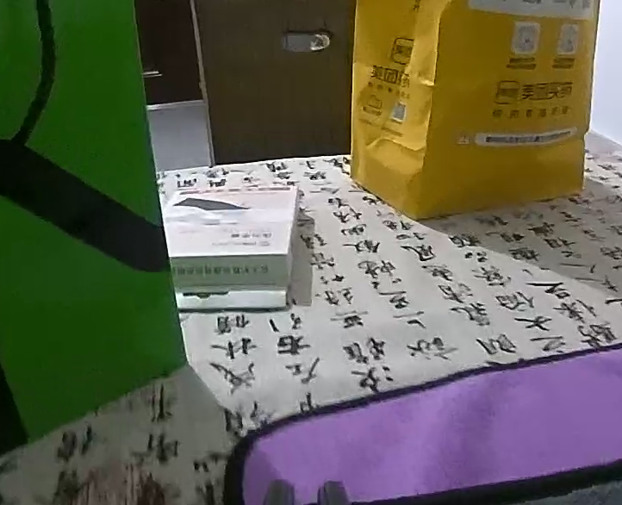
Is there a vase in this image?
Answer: No.
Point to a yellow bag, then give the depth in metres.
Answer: <473, 20>, 0.41 m
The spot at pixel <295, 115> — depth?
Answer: About 1.17 m.
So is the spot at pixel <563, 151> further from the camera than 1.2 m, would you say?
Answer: No.
